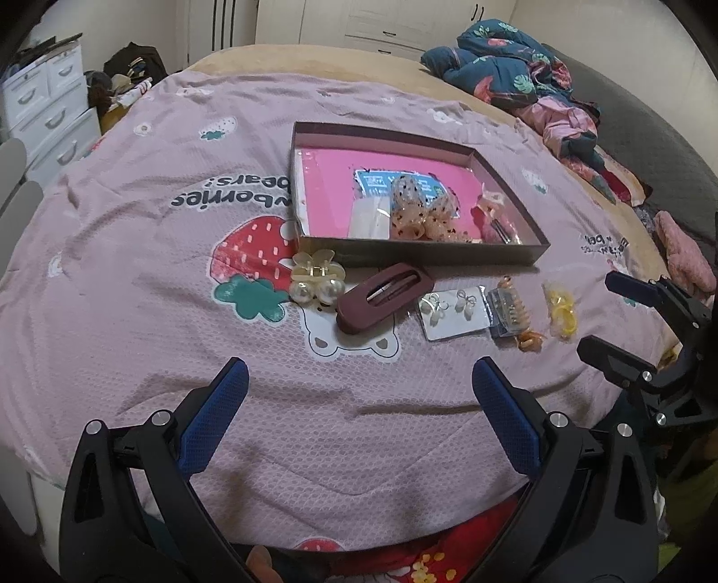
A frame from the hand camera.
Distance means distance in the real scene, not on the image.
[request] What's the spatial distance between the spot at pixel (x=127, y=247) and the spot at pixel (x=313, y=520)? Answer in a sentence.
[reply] My estimate is 28 cm.
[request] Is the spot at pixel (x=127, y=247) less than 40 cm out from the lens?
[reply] yes
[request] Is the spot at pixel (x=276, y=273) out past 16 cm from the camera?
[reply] yes
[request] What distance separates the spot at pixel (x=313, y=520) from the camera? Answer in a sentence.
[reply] Its depth is about 13 cm.
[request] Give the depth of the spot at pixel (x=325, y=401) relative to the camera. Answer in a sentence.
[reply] It's about 17 cm away.
